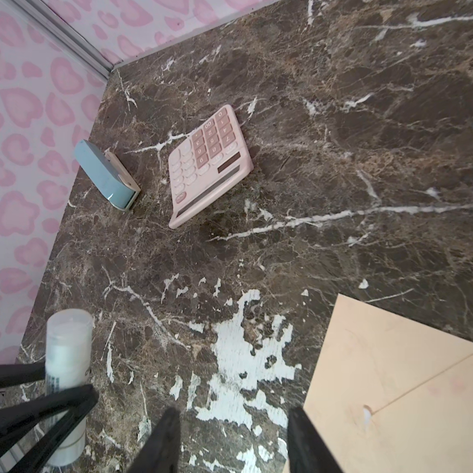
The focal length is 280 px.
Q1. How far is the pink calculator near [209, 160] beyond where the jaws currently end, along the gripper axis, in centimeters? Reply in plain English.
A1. Along the tool axis, the pink calculator near [209, 160] sits beyond the tool tip by 29.9 centimeters.

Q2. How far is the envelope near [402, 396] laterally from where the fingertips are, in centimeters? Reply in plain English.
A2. The left/right gap between the gripper fingers and the envelope near [402, 396] measures 12.9 centimeters right.

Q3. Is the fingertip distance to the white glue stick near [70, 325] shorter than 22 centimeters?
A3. Yes.

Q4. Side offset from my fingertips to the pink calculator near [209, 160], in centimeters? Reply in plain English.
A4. I need to move sideways to line up with the pink calculator near [209, 160], and the move is 2.3 centimeters left.

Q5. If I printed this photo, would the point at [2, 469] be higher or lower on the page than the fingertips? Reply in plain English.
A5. In the photo, the point at [2, 469] appears lower than the fingertips.

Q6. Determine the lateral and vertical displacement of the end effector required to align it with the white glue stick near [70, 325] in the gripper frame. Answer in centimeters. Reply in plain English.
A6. The alignment correction needed for the white glue stick near [70, 325] in the gripper's own frame is 9.8 centimeters left and 3.6 centimeters down.

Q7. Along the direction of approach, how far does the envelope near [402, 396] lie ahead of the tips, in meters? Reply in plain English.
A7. In the gripper's forward direction, the gap from the tips to the envelope near [402, 396] measures 0.074 meters.

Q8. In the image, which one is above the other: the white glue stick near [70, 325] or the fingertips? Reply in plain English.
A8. In the image, the white glue stick near [70, 325] is above the fingertips.

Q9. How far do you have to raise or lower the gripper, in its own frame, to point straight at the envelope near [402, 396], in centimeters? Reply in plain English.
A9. The gripper's vertical error to the envelope near [402, 396], expressed in its own frame, is 10.5 centimeters down.

